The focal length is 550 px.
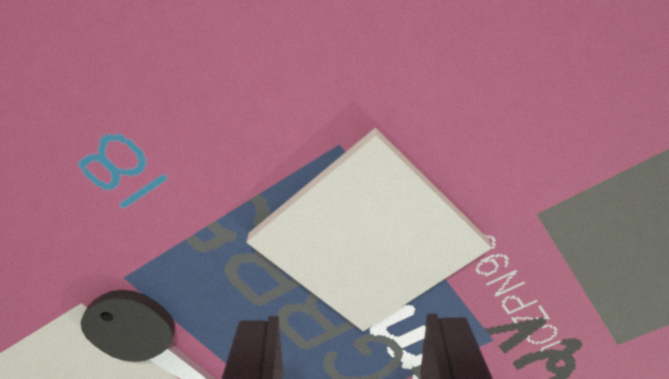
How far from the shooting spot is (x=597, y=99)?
128 mm

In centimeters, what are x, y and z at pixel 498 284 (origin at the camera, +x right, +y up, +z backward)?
(4.8, -2.8, -15.9)

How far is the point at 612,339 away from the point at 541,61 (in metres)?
0.10

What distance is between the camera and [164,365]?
0.18 m

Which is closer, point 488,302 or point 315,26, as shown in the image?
point 315,26

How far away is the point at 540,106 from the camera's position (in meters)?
0.13

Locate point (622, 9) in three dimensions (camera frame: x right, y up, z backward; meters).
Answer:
(0.061, 0.038, -0.117)

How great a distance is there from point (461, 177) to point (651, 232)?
0.06 metres

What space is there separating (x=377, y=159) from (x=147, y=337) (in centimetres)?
9.3

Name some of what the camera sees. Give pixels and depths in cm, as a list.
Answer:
- tile (368, 233): 14.5 cm
- key (136, 332): 16.7 cm

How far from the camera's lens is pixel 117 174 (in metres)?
0.14

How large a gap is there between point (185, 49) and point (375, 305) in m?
0.09

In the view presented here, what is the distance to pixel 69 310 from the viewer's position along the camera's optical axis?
16.8 centimetres

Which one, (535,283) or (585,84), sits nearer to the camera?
(585,84)

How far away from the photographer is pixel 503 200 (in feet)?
0.47

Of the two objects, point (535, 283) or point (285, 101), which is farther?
point (535, 283)

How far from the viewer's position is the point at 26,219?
0.489 feet

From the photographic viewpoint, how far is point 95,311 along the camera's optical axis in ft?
0.53
